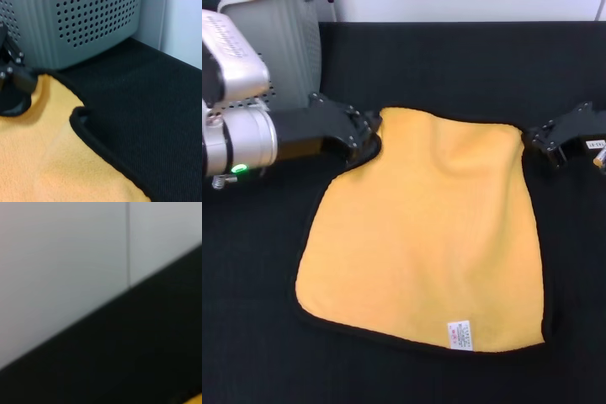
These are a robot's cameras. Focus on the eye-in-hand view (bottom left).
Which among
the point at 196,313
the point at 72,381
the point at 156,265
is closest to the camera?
the point at 72,381

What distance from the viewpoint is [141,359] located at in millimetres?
388

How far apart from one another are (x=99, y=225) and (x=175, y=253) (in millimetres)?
273

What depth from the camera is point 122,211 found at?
51.4 cm

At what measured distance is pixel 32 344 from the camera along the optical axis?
1.403ft

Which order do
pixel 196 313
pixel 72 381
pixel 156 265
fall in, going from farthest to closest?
pixel 156 265
pixel 196 313
pixel 72 381

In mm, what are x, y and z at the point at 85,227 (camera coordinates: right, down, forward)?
(-22, -110, 452)

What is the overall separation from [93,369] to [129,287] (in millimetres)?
224

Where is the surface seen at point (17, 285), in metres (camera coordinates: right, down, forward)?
(-0.103, -0.022, 0.392)

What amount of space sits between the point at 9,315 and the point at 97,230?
0.607ft

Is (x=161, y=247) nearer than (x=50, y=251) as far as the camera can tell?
No

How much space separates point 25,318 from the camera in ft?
1.339

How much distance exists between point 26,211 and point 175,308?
274mm

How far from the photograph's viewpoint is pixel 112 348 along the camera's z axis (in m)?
0.415

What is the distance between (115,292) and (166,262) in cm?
17.9

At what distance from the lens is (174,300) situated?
53.2cm

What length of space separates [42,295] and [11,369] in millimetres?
102

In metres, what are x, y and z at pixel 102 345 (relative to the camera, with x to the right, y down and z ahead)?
(0.002, 0.058, 0.421)

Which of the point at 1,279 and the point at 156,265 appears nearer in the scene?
the point at 1,279

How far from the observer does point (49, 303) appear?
43.2 cm

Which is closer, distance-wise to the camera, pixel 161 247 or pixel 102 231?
pixel 102 231

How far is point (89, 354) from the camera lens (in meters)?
0.407

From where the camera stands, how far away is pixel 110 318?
1.582ft
